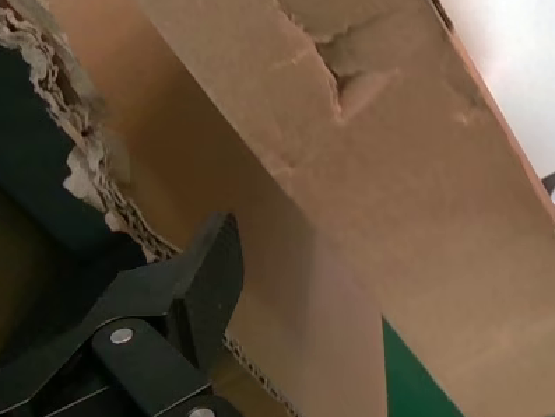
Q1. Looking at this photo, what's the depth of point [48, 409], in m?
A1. 0.102 meters

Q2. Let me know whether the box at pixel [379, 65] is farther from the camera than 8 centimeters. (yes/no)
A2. Yes

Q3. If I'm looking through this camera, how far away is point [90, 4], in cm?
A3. 21.9 centimeters

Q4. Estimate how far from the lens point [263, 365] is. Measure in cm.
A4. 21.9 centimeters

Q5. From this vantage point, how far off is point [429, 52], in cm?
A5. 11.8 centimeters

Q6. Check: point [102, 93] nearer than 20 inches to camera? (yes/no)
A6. Yes

